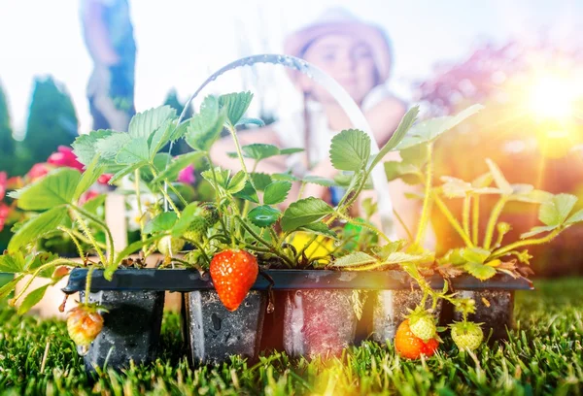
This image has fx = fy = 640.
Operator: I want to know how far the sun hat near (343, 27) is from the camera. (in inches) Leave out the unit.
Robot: 58.0
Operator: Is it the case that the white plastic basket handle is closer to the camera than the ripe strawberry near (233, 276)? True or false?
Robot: false
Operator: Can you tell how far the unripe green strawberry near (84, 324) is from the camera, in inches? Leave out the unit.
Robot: 17.8
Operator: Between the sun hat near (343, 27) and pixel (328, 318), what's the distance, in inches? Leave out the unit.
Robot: 42.1
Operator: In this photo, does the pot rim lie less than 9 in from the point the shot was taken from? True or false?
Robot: false
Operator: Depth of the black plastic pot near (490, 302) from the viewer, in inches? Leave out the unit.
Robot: 22.3
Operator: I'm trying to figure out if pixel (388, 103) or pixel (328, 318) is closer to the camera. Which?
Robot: pixel (328, 318)
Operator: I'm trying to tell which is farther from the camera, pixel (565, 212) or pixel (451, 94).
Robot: pixel (451, 94)
